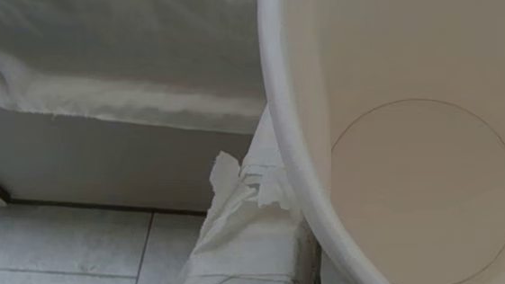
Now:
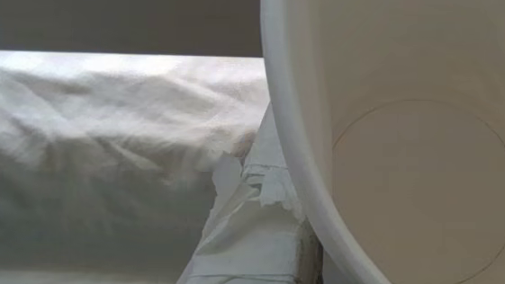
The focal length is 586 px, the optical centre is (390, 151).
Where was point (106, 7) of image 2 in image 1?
out of view
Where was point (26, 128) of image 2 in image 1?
out of view
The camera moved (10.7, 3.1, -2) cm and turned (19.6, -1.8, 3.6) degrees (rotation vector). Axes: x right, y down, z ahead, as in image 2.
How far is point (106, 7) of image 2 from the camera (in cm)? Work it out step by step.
In image 1: out of view, so can't triangulate
Depth by eye: about 48.7 cm
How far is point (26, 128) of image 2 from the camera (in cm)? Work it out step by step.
In image 1: out of view, so can't triangulate
Depth by eye: about 77.3 cm
